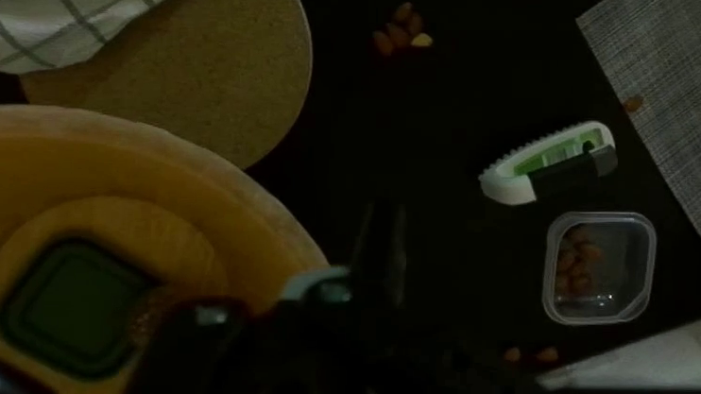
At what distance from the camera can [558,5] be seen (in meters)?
0.49

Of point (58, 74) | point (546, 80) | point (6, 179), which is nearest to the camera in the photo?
point (6, 179)

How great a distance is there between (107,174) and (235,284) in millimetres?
124

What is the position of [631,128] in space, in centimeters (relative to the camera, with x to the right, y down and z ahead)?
(22.3, -5.4, 52.5)

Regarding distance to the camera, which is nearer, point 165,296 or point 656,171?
point 165,296

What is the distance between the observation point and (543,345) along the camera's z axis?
0.57 metres

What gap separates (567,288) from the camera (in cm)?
55.1

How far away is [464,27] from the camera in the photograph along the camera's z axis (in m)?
0.49

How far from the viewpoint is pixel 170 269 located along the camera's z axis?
497 millimetres

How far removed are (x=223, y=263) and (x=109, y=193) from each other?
0.09 metres

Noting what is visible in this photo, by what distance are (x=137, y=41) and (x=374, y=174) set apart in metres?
0.18

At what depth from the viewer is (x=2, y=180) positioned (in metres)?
0.41

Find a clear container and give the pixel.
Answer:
(628,265)

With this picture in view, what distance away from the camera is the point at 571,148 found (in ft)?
1.61

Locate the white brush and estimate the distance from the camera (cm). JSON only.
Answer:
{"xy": [556, 156], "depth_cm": 49.3}

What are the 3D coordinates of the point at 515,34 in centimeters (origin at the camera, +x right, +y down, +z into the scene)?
(12.2, -12.1, 49.7)

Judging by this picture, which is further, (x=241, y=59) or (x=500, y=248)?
(x=500, y=248)

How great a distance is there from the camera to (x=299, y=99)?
491 mm

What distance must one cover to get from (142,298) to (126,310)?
0.01 meters
